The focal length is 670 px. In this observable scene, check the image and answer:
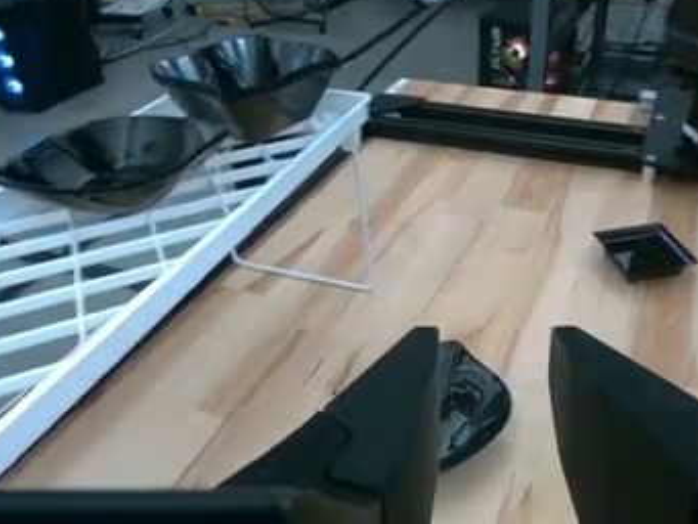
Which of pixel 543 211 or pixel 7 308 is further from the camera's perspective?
pixel 543 211

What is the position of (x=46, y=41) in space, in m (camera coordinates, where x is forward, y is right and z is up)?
(3.297, -1.411, 1.040)

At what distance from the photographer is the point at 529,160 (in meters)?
0.678

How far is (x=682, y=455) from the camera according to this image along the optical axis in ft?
0.200

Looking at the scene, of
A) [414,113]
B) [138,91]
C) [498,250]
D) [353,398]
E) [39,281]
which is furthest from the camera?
[138,91]

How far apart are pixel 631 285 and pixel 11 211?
1.350 ft

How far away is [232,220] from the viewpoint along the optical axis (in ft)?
1.047

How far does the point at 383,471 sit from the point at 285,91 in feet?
1.151

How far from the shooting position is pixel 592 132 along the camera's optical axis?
69.3cm

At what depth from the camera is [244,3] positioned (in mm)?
4217

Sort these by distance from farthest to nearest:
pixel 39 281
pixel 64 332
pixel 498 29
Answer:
pixel 498 29
pixel 39 281
pixel 64 332

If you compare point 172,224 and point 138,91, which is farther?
point 138,91

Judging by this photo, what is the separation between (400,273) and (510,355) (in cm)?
12.7

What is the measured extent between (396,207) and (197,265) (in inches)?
13.74

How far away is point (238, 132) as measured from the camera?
393 millimetres

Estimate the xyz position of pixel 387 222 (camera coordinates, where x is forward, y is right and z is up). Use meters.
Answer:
(0.606, 0.037, 0.037)

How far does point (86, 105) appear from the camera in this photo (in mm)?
3369

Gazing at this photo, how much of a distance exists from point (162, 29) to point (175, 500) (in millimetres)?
4580

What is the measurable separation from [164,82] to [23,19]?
128.55 inches

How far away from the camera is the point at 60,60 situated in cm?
339.8

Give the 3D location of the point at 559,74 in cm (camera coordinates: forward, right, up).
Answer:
(226.4, 74.9, 66.6)

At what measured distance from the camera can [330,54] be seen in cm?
40.8

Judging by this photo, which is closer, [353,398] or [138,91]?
[353,398]
